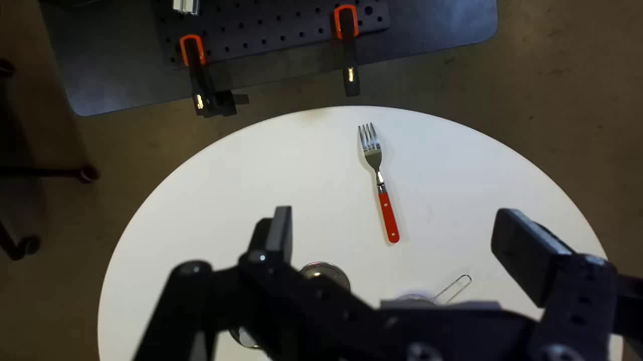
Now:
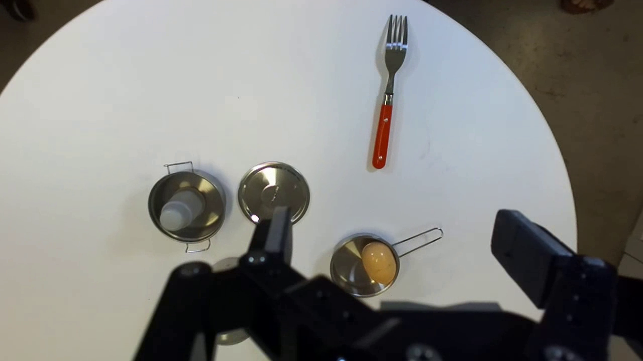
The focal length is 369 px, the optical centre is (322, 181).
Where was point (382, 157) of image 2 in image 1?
[394, 233]
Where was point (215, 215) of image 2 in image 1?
hidden
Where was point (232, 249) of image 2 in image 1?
hidden
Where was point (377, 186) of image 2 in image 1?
[400, 256]
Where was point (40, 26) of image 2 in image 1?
[104, 181]
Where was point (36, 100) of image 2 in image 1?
[129, 277]
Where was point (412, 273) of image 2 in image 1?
hidden
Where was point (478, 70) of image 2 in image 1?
[447, 139]
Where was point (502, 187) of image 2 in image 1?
hidden
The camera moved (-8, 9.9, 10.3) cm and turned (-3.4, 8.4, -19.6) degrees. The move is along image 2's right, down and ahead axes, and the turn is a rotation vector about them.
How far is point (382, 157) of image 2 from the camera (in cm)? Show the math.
In image 1: (394, 233)
Lens distortion: small
With the camera's turn undone = (394, 233) rotated by (3.4, -8.4, 19.6) degrees = (322, 222)
Parallax in y = 222 - 157 = 65 px
Pixels from centre = 222 - 181 = 41 px
Depth = (focal length * move down - pixels from centre * move ahead) / parallax = (369 * 9.9 - 41 * 10.3) / 65 = (3653.1 - 422.3) / 65 = 3230.8 / 65 = 49.7 cm
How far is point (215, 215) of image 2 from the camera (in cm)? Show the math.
In image 1: hidden, so can't triangulate
Depth by eye ~ 50.3 cm
